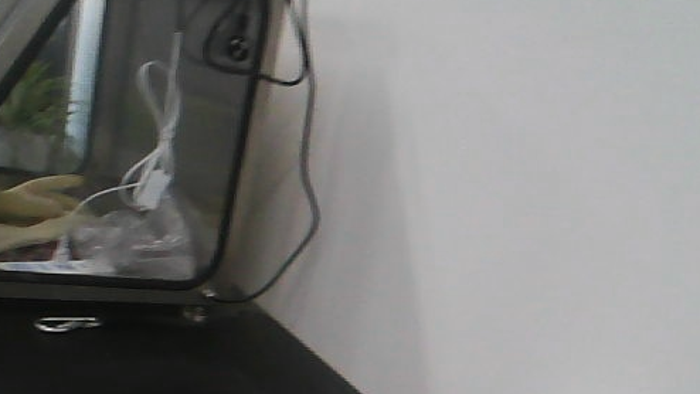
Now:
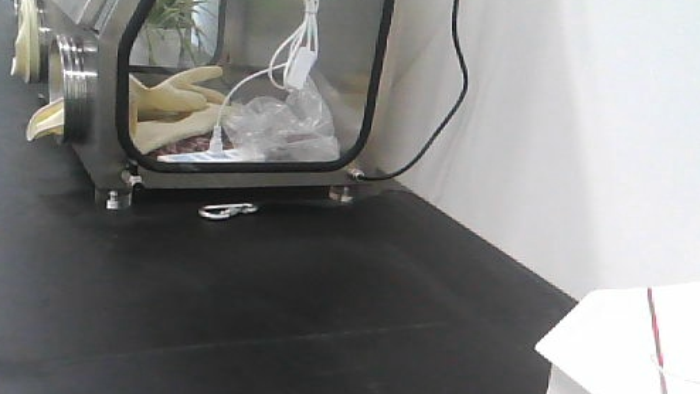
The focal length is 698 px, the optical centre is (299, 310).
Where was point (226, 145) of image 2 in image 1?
[73, 256]
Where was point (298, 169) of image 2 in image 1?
[149, 286]
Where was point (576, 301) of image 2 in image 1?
out of view
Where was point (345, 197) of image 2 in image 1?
[198, 317]
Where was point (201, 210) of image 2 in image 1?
[37, 322]
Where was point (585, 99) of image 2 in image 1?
[423, 246]
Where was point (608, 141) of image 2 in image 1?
[442, 286]
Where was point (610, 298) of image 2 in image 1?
out of view
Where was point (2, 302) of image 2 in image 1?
out of view
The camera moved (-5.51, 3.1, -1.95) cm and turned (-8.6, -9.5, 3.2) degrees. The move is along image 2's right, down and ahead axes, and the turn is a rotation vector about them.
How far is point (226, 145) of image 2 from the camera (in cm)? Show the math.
Match in image 1: (73, 256)
Lens distortion: small
With the camera's turn undone = (73, 256) rotated by (8.6, 9.5, -3.2) degrees = (187, 162)
Shift in x = 187 - 226 = -39 px
Pixels from centre = 187 - 299 = -112 px
Depth = (focal length * move right - pixels from centre * move ahead) / shift = (698 * (-5.51) - (-112) * (-1.95)) / (-39) = (-3845.98 - 218.4) / (-39) = -4064.38 / (-39) = 104.2 cm
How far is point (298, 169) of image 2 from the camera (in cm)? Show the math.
Match in image 1: (149, 286)
Lens distortion: small
With the camera's turn undone = (149, 286) rotated by (8.6, 9.5, -3.2) degrees = (262, 186)
Shift in x = 262 - 298 = -36 px
Pixels from centre = 262 - 299 = -37 px
Depth = (focal length * move right - pixels from centre * move ahead) / shift = (698 * (-5.51) - (-37) * (-1.95)) / (-36) = (-3845.98 - 72.15) / (-36) = -3918.13 / (-36) = 108.8 cm
